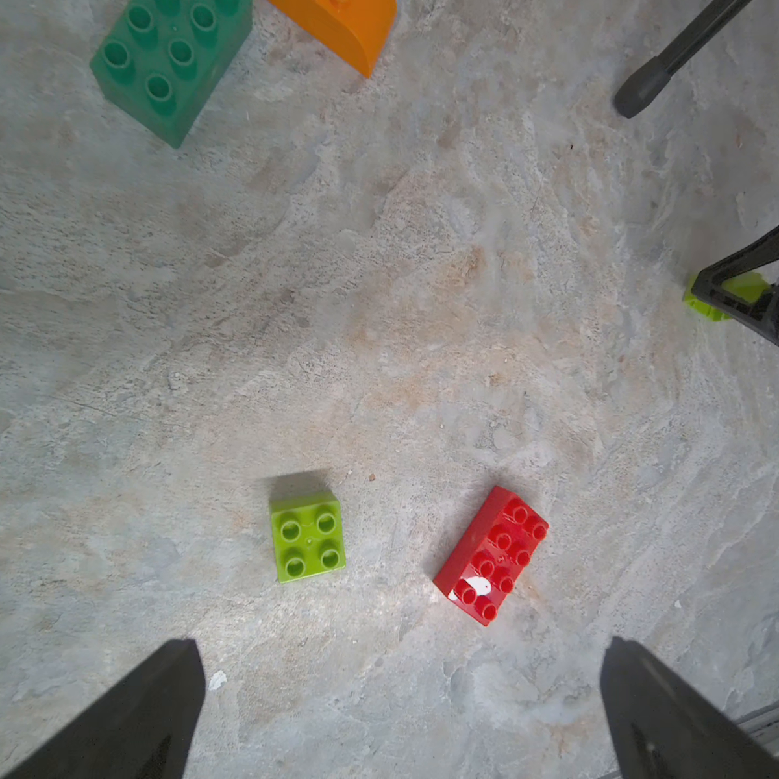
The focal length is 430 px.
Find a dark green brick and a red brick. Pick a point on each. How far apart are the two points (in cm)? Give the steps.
Dark green brick: pixel (169, 60), depth ≈ 16.6 cm
Red brick: pixel (491, 553), depth ≈ 23.0 cm
Difference across the image ≈ 23.8 cm
Depth difference = 23.0 - 16.6 = 6.4 cm
Total distance = √(difference across the image² + depth difference²) = √(23.8² + 6.4²) = 24.6 cm
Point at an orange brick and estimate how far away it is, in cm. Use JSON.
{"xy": [338, 27], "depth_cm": 18.9}
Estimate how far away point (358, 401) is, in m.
0.218
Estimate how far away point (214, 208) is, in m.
0.190
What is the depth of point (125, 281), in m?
0.182
